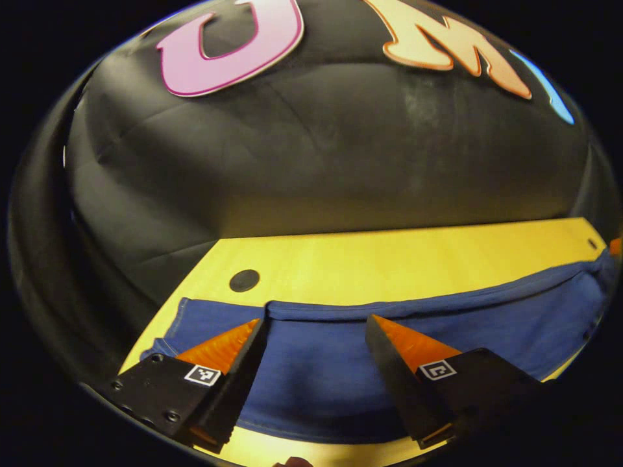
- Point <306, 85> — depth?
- 22.4 cm.
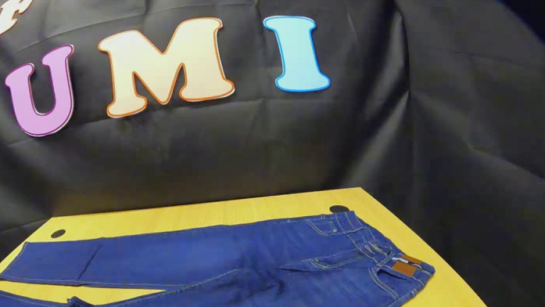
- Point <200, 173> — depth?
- 70.3 cm.
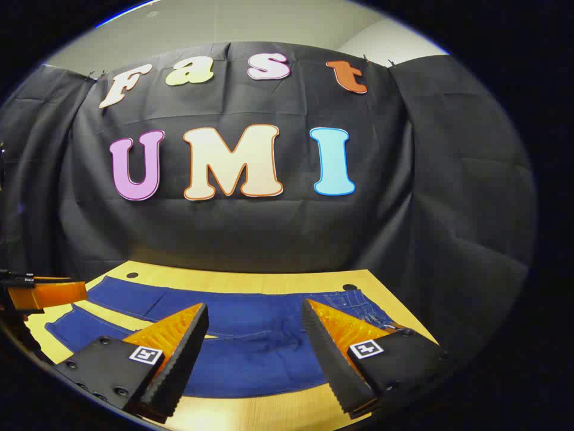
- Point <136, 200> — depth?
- 58.2 cm.
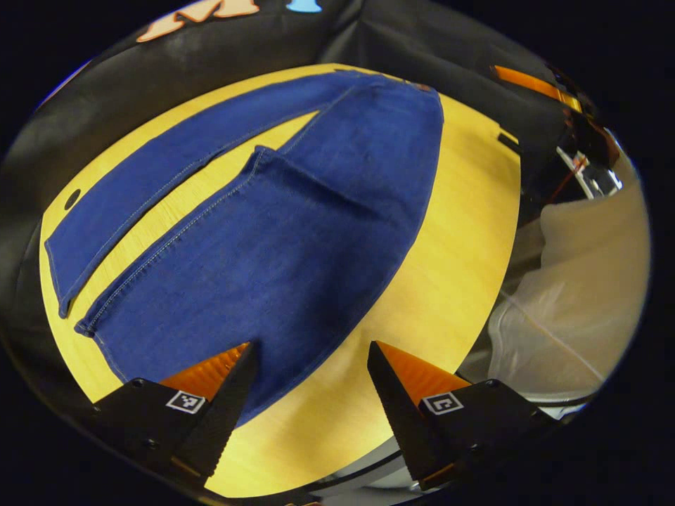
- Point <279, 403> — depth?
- 13.3 cm.
